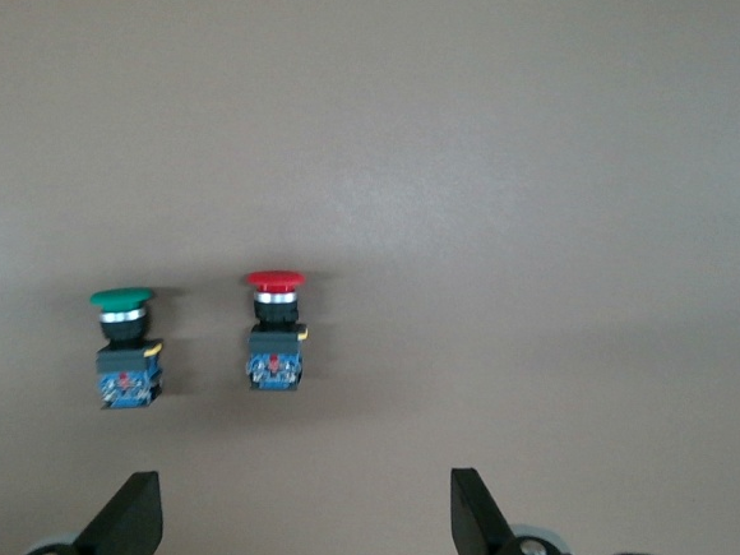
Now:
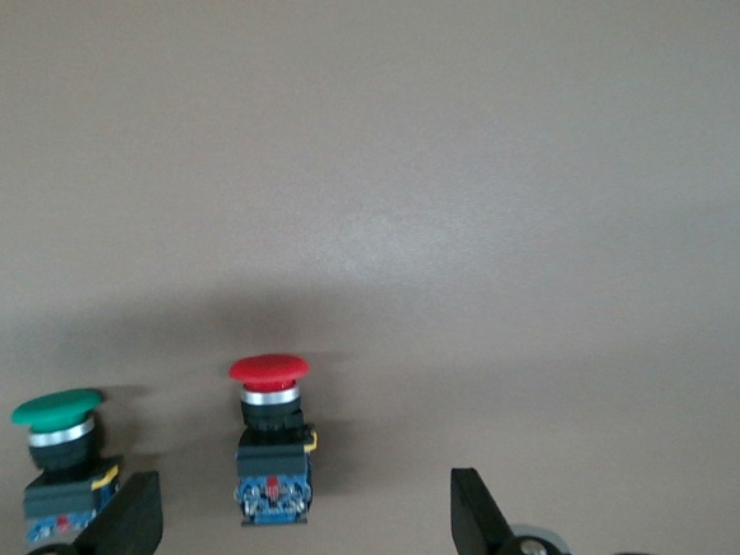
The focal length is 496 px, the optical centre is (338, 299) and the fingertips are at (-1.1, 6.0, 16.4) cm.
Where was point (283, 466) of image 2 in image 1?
[282, 348]
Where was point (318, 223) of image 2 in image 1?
[318, 175]
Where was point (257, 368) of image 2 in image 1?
[266, 276]
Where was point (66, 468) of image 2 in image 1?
[126, 340]
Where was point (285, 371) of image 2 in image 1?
[287, 280]
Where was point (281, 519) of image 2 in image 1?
[278, 387]
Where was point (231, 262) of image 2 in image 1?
[251, 199]
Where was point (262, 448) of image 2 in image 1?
[267, 334]
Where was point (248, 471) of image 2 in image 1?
[256, 350]
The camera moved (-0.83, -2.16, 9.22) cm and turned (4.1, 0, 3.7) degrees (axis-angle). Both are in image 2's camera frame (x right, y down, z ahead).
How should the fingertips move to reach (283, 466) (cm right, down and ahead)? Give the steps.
Match in image 1: (282, 348)
Lens distortion: small
Corrected for the turn = (282, 348) rotated by (-4.1, 0, -3.7) degrees = (286, 388)
Shift in y = 388 - 466 = -78 px
Pixels from centre = 388 - 299 = 89 px
Depth = (focal length × move down - pixels from centre × move ahead) / shift = (496 × (-2.16) - 89 × 9.22) / (-78) = (-1071.36 - 820.58) / (-78) = -1891.94 / (-78) = 24.3 cm
Right of the camera = (x - centre x) × depth / focal length = (283 - 338) × 24.3 / 496 = -2.7 cm
Down from the camera = (y - centre y) × depth / focal length = (466 - 299) × 24.3 / 496 = 8.2 cm
Offset = (right, down, depth) - fingertips = (-2.7, 8.2, 24.3) - (-1.1, 6.0, 16.4) = (-1.6, 2.2, 7.9) cm
Is that point where the fingertips would close? no
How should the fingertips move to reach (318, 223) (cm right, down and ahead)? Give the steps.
Match in image 1: (318, 175)
Lens distortion: small
Corrected for the turn = (318, 175) rotated by (-4.1, 0, -3.7) degrees = (312, 214)
Shift in y = 214 - 223 = -9 px, too small to triangulate
Estimated depth ≈ 26.1 cm
Right of the camera = (x - centre x) × depth / focal length = (318 - 338) × 26.1 / 496 = -1.1 cm
Down from the camera = (y - centre y) × depth / focal length = (223 - 299) × 26.1 / 496 = -4.0 cm
Offset = (right, down, depth) - fingertips = (-1.1, -4.0, 26.1) - (-1.1, 6.0, 16.4) = (0.0, -10.0, 9.7) cm
Is that point where the fingertips would close? no
